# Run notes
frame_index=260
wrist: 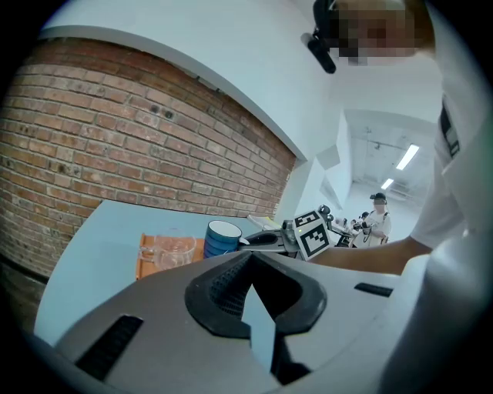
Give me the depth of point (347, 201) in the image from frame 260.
Depth: 402.3 cm.
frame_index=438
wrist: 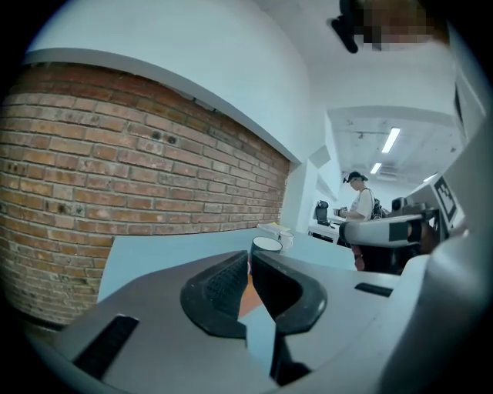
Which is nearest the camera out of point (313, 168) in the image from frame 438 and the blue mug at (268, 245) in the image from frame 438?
The nearer one is the blue mug at (268, 245) in the image from frame 438.
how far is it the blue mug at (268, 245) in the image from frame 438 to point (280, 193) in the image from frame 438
Best guess: 90.4 cm.
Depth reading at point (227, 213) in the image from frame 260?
Approximately 76.2 cm.
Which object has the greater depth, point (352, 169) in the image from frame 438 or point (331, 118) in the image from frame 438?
The more distant is point (352, 169) in the image from frame 438.
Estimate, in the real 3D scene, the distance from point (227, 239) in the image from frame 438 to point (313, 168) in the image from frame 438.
That's roughly 113.0 cm.
